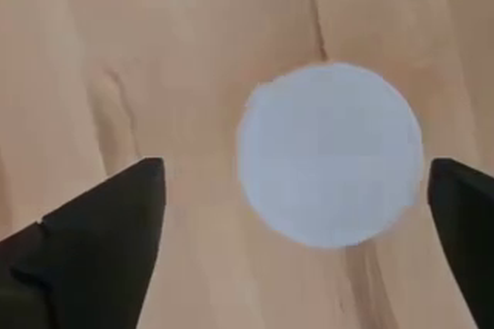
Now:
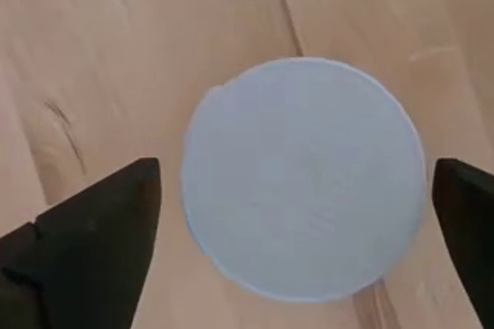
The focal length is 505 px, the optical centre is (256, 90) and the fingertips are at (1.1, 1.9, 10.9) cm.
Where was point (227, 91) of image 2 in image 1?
[272, 91]
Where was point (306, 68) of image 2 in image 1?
[336, 74]
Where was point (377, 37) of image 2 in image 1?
[390, 42]
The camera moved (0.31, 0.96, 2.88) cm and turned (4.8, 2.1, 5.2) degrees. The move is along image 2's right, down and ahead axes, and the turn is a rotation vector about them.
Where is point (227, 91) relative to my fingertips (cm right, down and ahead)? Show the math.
In image 1: (272, 91)
Lens distortion: small
Without the rotation = (272, 91) rotated by (-4.8, -2.1, -5.2) degrees = (255, 133)
Shift in y = 133 - 91 = 42 px
Pixels from centre = 133 - 90 = 43 px
Depth = (focal length * move down - pixels from centre * move ahead) / shift = (505 * 0.96 - 43 * 2.88) / 42 = (484.8 - 123.84) / 42 = 360.96 / 42 = 8.6 cm
Right of the camera = (x - centre x) * depth / focal length = (227 - 256) * 8.6 / 505 = -0.5 cm
Down from the camera = (y - centre y) * depth / focal length = (91 - 90) * 8.6 / 505 = 0.0 cm
From the fingertips = (right, down, depth) - fingertips = (-0.5, 0.0, 8.6) - (1.1, 1.9, 10.9) = (-1.6, -1.9, -2.3) cm
Is that point where the fingertips would close? no
